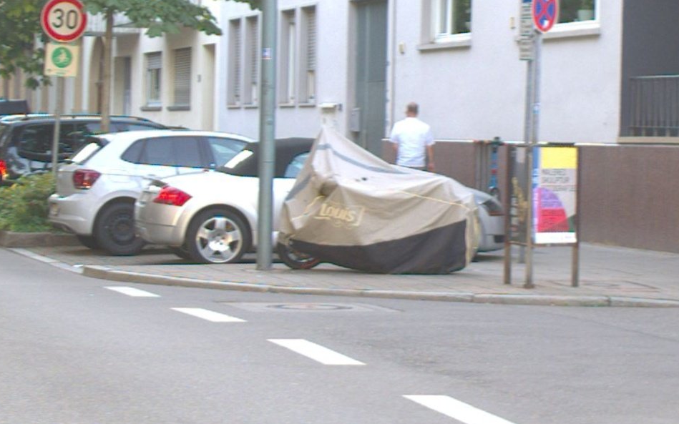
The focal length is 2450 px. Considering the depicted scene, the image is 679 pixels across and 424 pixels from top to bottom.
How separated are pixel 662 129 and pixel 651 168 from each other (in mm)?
531

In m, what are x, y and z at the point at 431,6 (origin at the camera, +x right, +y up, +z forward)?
(1.37, 3.04, 36.48)

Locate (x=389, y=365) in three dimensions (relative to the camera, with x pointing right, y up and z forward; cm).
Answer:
(30, -92, 1480)

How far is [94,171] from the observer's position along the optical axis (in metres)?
28.0

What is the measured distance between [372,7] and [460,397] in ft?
89.1

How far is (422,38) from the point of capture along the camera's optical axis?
37033 millimetres

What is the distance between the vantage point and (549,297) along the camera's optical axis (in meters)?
21.0

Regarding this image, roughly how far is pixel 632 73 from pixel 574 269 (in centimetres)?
501

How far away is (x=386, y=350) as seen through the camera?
51.8 ft

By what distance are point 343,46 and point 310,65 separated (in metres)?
2.66

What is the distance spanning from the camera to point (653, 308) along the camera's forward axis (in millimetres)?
20928

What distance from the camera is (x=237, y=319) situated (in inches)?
706

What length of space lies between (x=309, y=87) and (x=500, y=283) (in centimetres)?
2219

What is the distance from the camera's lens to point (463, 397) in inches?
529

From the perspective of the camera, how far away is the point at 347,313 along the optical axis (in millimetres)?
19270

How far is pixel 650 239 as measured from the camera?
2852 cm

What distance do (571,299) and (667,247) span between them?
23.6 feet

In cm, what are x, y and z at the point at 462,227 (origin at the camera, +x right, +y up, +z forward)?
(117, -14, 2335)
